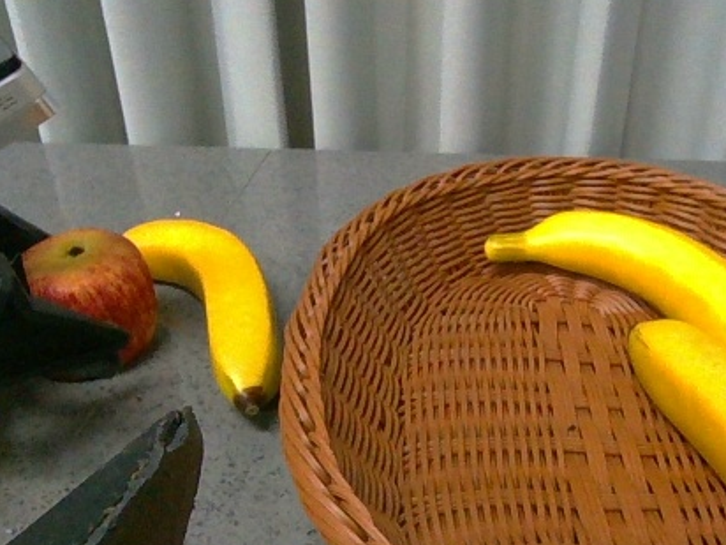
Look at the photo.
Measured from the camera, the farther of point (157, 44) and point (592, 177) is point (157, 44).
Measured from the camera, the farther of point (192, 48) and point (367, 422) is point (192, 48).
Measured from the camera, the farther of point (4, 473) and point (420, 207) is point (420, 207).
The z-distance from the camera to point (563, 309) is 376 millimeters.
A string stretched from point (563, 309) to point (192, 48) would measure 443 millimeters.
